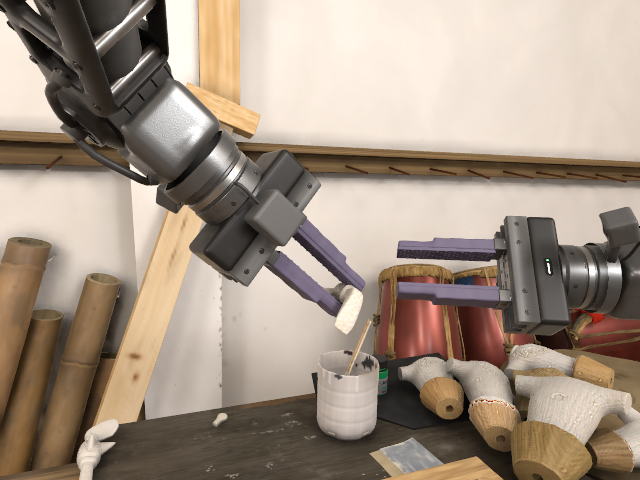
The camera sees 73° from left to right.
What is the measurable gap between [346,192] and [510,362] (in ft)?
1.758

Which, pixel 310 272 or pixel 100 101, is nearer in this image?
pixel 100 101

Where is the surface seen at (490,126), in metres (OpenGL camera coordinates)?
(0.482, 0.321, -1.215)

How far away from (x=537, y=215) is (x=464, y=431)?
2.952 ft

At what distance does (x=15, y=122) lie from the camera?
2.731ft

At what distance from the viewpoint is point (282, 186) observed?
1.175 ft

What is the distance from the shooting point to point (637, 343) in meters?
1.085

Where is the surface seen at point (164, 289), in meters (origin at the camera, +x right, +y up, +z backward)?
(-0.290, -0.092, -0.801)

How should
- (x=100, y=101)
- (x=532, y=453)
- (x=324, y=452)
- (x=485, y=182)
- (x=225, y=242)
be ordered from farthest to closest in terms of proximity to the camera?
(x=485, y=182) → (x=324, y=452) → (x=532, y=453) → (x=225, y=242) → (x=100, y=101)

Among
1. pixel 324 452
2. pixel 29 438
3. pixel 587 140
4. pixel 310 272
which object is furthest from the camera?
pixel 587 140

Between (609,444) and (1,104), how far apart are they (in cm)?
113.6

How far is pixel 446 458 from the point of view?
1.862 feet

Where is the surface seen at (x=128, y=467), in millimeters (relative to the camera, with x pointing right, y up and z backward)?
(-239, -285, -538)

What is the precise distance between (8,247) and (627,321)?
1410mm

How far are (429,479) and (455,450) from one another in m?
0.155

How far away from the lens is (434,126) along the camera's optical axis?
3.782 feet

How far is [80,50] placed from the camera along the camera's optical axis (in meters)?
0.195

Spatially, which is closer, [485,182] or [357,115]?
[357,115]

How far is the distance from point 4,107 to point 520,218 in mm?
925

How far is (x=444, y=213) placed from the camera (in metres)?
1.202

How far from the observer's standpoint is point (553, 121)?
1291 millimetres

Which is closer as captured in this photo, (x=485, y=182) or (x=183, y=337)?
(x=183, y=337)

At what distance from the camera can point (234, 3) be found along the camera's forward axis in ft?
2.787
